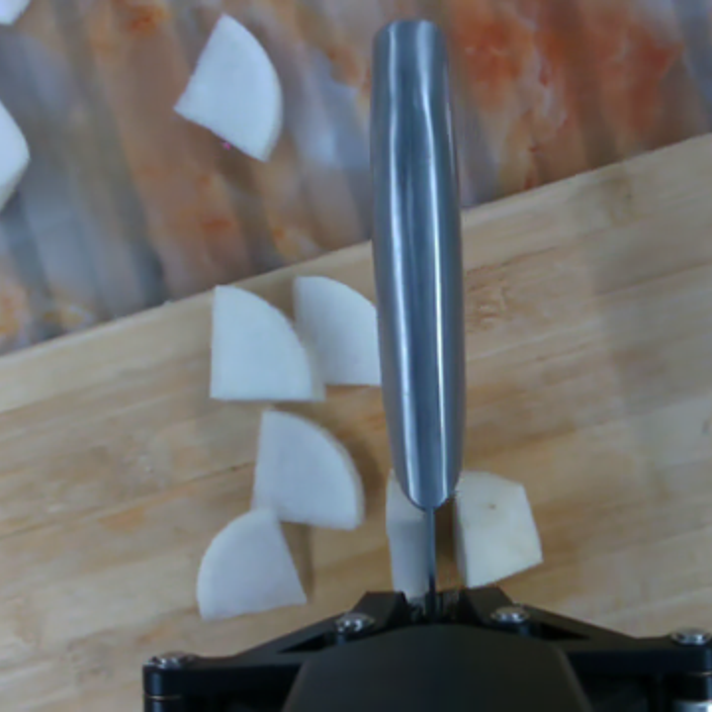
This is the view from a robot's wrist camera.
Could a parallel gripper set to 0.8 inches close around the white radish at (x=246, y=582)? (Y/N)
N.
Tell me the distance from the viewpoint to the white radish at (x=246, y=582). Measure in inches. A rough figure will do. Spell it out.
Twelve inches.
